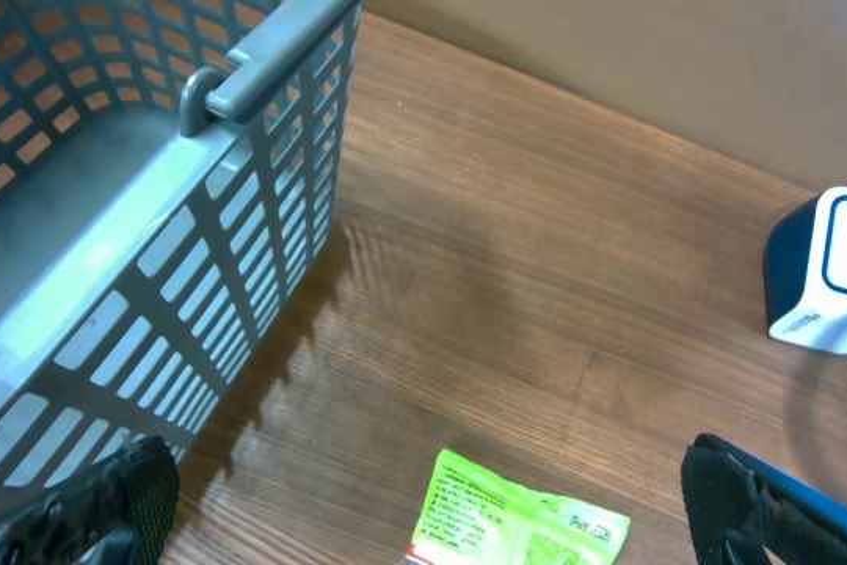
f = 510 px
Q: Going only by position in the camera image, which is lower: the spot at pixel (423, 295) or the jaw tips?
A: the jaw tips
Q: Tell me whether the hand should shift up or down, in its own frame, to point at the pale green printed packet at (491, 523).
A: down
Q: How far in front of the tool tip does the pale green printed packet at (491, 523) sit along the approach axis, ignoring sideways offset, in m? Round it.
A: 0.17m
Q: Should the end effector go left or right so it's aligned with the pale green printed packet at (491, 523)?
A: right
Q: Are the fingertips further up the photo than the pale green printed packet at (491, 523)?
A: yes
